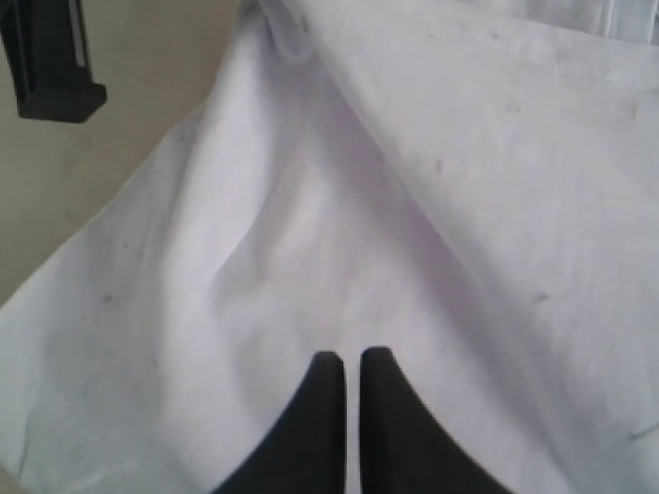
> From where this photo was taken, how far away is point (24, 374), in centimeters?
27.5 centimeters
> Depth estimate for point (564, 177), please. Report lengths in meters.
0.229 meters
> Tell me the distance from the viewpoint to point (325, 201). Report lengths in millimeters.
254 millimeters
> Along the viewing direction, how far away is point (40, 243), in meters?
0.297 meters
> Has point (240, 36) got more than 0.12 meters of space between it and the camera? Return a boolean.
true
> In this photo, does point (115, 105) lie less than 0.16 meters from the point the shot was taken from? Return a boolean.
false
